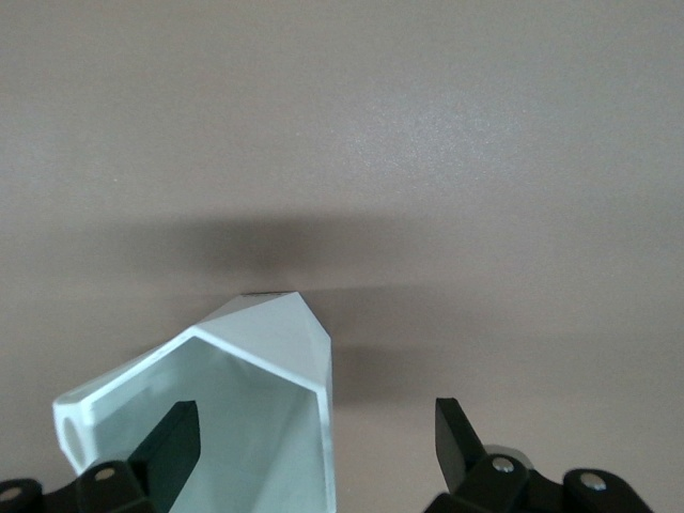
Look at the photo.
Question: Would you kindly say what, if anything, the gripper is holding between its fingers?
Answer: The gripper doesn't appear to be holding anything between its fingers, though the left one overlaps the opening of the white object in view.

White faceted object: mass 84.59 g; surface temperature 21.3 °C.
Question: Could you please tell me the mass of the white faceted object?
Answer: 84.59 g

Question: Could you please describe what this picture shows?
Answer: A white, angular, hollow object lies on a plain greyish-beige surface, with the two black fingers of a gripper reaching in from the bottom edge.

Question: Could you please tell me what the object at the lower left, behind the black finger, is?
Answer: A white, faceted, open container

Question: What distance separates the cup seen at (247, 397) from the camera, in centimetres?
Answer: Around 21.5 centimeters

